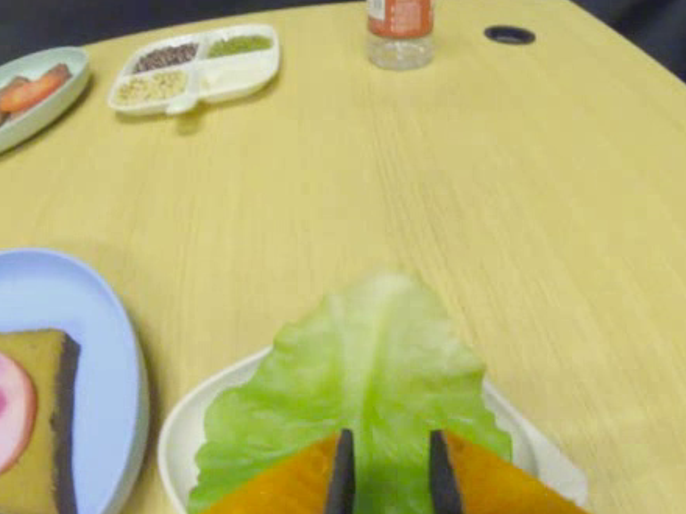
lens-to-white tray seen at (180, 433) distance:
7.8 inches.
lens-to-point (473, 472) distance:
4.6 inches.
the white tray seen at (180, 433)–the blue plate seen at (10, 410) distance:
3.5 inches.
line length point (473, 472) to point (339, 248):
7.3 inches.
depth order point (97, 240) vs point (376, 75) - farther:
Point (376, 75).
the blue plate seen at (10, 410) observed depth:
7.4 inches.
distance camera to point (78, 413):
8.2 inches.
